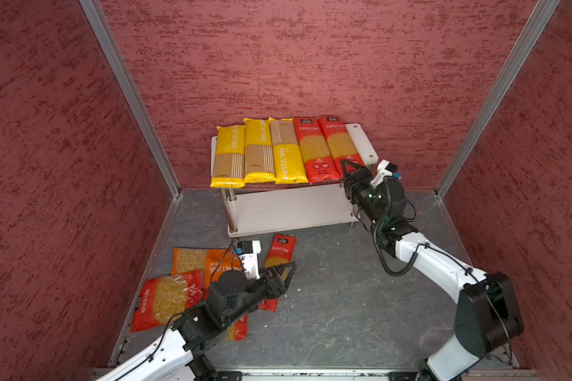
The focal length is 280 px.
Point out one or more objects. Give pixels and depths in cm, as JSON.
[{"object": "clear labelled spaghetti bag", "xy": [319, 163], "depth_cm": 78.3}]
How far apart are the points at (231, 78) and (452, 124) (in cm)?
79.7
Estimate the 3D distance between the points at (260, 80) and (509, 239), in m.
0.935
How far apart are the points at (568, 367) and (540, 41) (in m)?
0.863
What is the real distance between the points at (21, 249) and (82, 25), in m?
0.592
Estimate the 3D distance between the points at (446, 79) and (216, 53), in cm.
72.4
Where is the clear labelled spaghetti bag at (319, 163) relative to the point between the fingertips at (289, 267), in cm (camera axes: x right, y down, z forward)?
8.5, -27.9, 7.2
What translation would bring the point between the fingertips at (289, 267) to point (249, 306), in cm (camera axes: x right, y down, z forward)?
-8.4, 6.6, -11.0
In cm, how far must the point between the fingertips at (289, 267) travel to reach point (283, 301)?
25.1
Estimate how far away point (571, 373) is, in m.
0.678
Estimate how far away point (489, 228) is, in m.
0.973
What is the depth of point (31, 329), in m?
0.590
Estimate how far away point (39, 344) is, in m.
0.609
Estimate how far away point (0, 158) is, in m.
0.522
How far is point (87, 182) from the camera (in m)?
0.745
